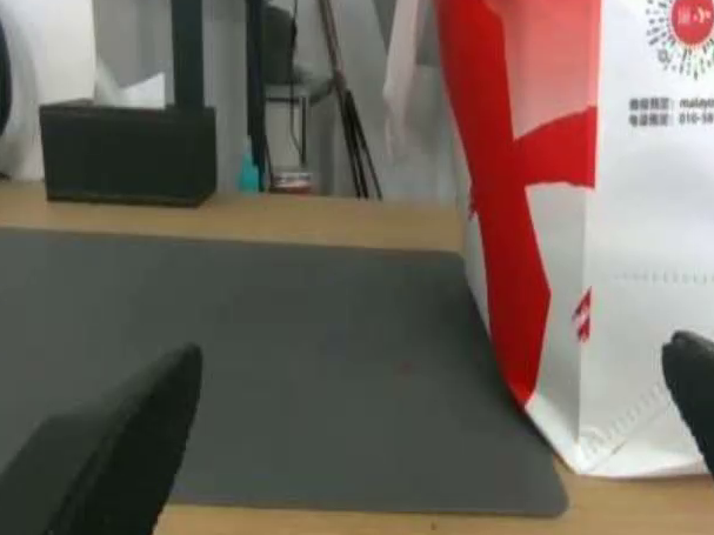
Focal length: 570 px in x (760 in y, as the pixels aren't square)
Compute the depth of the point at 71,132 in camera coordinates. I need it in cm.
78.0 cm
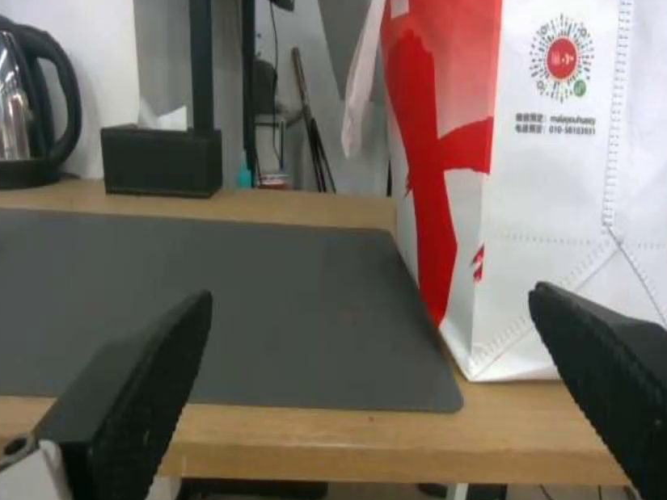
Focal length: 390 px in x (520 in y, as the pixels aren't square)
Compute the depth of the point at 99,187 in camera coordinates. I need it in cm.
82.2 cm
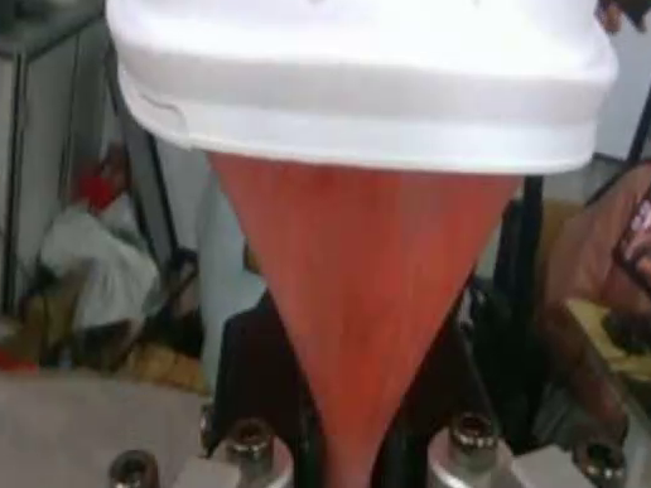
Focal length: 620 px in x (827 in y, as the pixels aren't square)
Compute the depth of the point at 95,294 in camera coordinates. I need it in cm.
178.2 cm
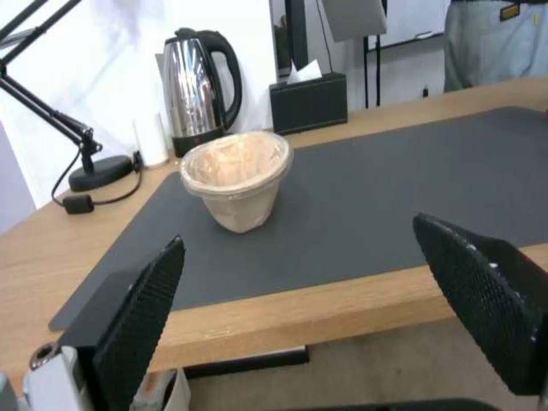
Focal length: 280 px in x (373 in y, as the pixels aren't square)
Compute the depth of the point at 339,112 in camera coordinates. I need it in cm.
72.9 cm
